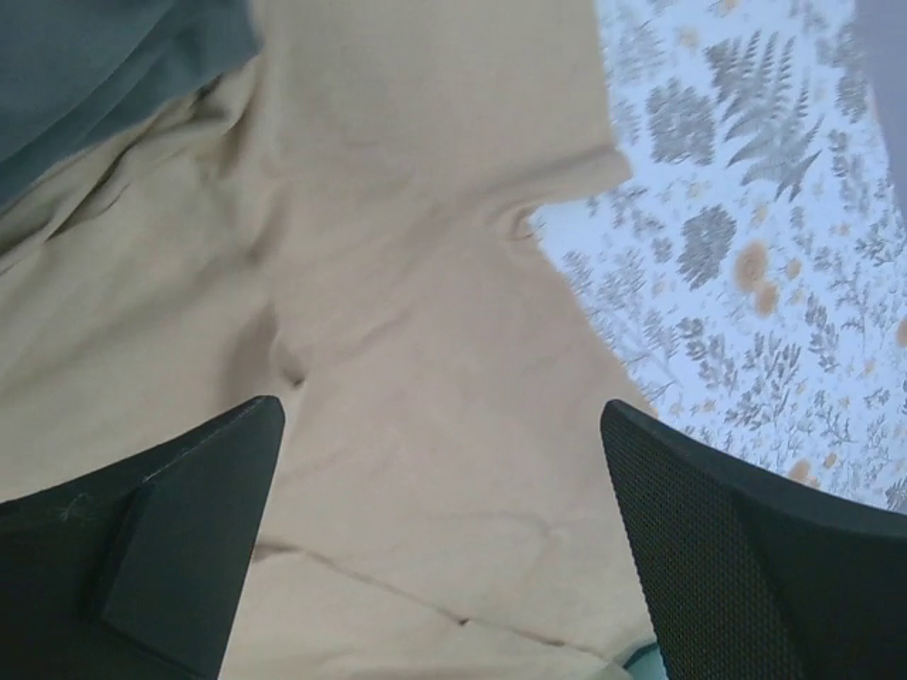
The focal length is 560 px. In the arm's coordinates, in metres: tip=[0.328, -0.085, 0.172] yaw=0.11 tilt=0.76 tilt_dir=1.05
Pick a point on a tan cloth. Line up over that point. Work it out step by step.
Tan cloth: pixel (329, 255)
Where the gripper would land: (288, 303)
Offset right in the image ≈ 0.023 m
Offset up in the image ≈ 0.024 m
Image right, in the arm's axes = (cos(yaw), sin(yaw)) = (cos(0.11), sin(0.11)) = (0.994, 0.110)
Image up, in the arm's axes = (-sin(yaw), cos(yaw)) = (-0.110, 0.994)
Move = offset right * image right + offset up * image up = 0.023 * (0.994, 0.110) + 0.024 * (-0.110, 0.994) = (0.020, 0.026) m
New position = tip + move = (0.328, -0.085) + (0.020, 0.026) = (0.348, -0.059) m
Distance to move = sqrt(0.020^2 + 0.026^2) = 0.033 m
Already lined up (within 0.02 m)? 0.033 >= 0.02, so no
